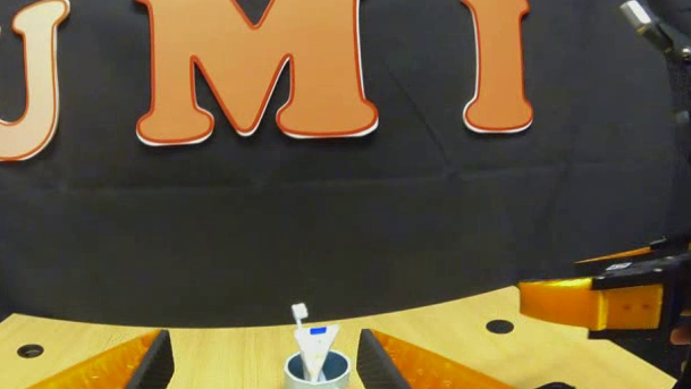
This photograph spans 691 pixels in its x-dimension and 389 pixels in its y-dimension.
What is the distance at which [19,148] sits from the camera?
0.453 m

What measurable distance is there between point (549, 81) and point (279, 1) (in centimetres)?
55.6

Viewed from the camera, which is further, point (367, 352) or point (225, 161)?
point (225, 161)

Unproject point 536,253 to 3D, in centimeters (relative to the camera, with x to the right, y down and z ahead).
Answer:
(45.1, 15.6, 75.5)

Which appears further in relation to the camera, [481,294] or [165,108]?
[481,294]

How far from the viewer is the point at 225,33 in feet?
1.583

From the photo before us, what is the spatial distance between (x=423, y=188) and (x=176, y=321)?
1.793ft

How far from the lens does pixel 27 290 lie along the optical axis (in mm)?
530

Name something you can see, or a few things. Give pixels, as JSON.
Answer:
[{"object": "toothbrush", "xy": [302, 321]}]

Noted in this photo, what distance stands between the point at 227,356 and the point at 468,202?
1.751 feet

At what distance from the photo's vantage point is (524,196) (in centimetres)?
69.4

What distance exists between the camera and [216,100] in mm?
511

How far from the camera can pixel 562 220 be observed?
742mm

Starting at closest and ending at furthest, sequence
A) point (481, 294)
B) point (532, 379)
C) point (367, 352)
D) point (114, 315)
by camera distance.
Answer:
1. point (367, 352)
2. point (532, 379)
3. point (114, 315)
4. point (481, 294)

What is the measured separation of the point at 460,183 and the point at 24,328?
95.7 cm

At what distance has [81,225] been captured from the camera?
1.707ft

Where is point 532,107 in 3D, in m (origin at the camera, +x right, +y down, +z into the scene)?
(0.385, -0.185, 0.642)

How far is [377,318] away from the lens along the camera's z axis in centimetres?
69.2
